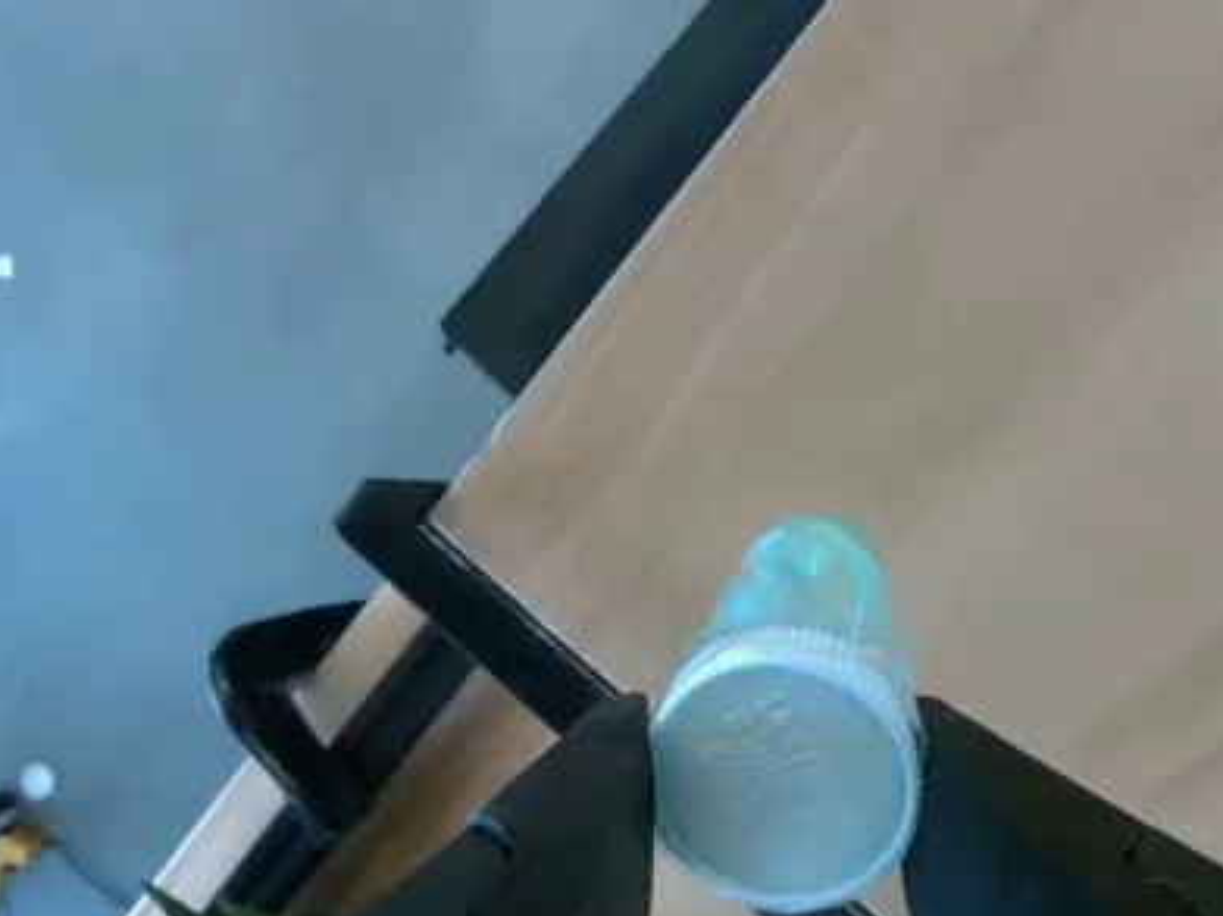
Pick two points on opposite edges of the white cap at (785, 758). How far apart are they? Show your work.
True size ≈ 2.8 cm
Edges: (785, 629), (785, 911)
Size in the image = 911 - 629 = 282 px
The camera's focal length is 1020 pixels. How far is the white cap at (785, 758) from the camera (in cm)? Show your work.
Depth = focal length · true size / size in the image = 1020 · 2.8 / 282 = 10.1 cm
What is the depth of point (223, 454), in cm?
125.4
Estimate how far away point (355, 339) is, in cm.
121.0
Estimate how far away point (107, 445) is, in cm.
128.4
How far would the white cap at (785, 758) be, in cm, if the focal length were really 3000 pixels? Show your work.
Depth = focal length · true size / size in the image = 3000 · 2.8 / 282 = 29.8 cm
